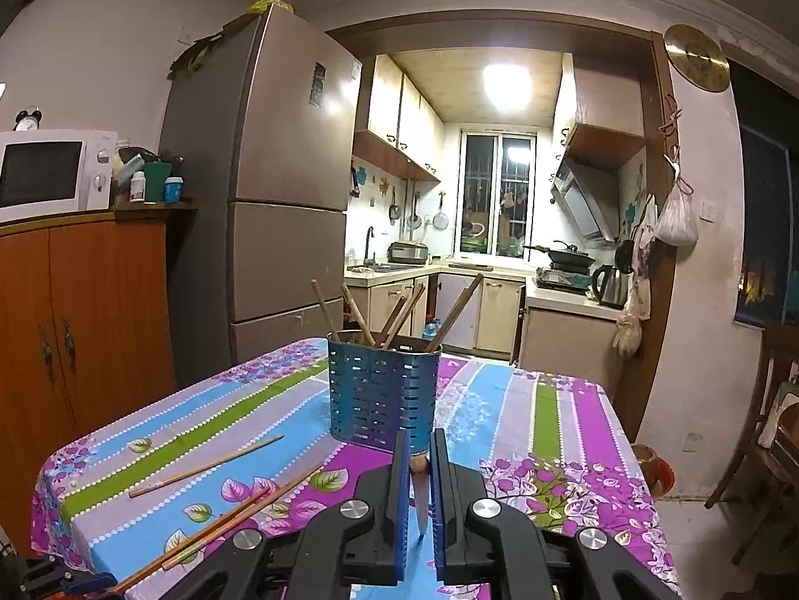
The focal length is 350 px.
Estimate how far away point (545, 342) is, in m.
1.569
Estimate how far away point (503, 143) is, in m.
3.085
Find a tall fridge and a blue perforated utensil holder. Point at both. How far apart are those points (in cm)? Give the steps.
Tall fridge: pixel (259, 124), depth ≈ 77.8 cm
Blue perforated utensil holder: pixel (382, 391), depth ≈ 42.8 cm
Gap across the image ≈ 80.6 cm
Depth gap = 77.8 - 42.8 = 35.0 cm
Total distance = sqrt(gap across the image^2 + depth gap^2) = sqrt(80.6^2 + 35.0^2) = 87.9 cm
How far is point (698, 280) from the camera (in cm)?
102.9
